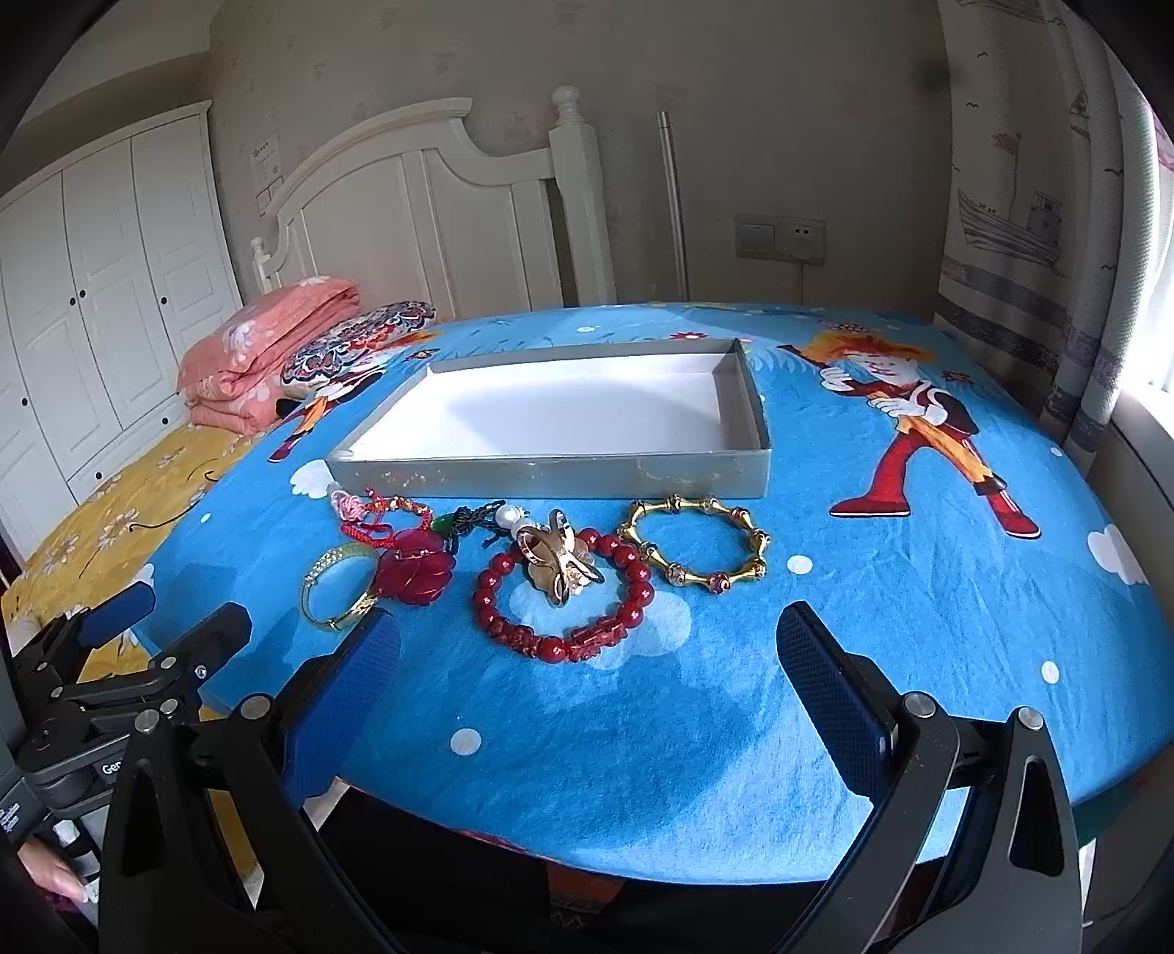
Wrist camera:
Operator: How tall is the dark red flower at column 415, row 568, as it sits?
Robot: 2.0 cm
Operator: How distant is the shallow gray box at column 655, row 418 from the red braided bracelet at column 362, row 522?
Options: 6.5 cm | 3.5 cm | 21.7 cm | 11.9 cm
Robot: 21.7 cm
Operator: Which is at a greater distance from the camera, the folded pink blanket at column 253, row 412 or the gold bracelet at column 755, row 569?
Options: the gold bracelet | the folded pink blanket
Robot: the folded pink blanket
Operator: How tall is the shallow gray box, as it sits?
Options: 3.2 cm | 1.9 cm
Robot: 3.2 cm
